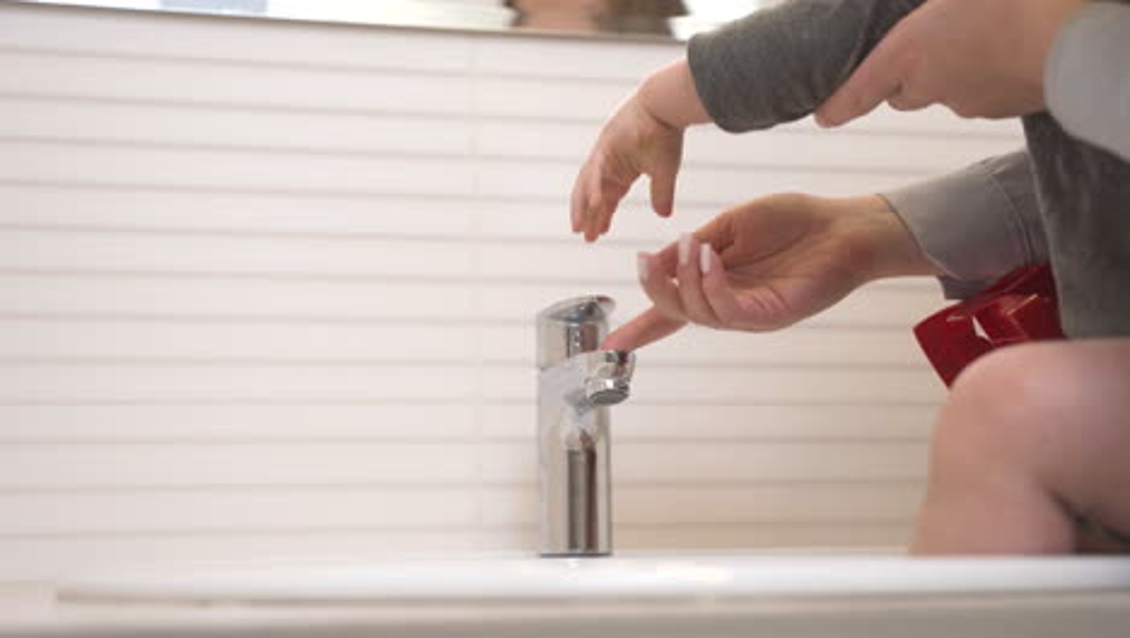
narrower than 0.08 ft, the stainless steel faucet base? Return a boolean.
false
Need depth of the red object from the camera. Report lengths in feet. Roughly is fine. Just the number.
4
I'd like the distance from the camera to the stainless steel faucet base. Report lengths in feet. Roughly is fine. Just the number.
4
